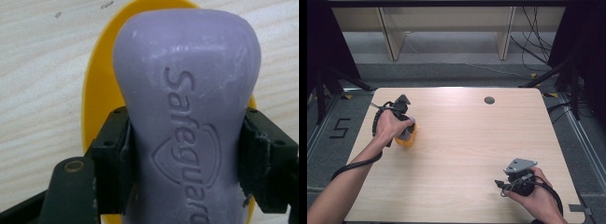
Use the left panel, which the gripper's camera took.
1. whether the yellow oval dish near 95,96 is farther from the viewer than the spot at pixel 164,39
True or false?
True.
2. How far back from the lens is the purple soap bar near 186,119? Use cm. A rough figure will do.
7
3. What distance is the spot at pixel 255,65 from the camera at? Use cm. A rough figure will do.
7
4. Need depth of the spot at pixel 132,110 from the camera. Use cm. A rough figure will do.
8
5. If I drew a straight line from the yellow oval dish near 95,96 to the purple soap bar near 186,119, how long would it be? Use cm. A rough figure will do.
5
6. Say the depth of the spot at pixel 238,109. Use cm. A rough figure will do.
8
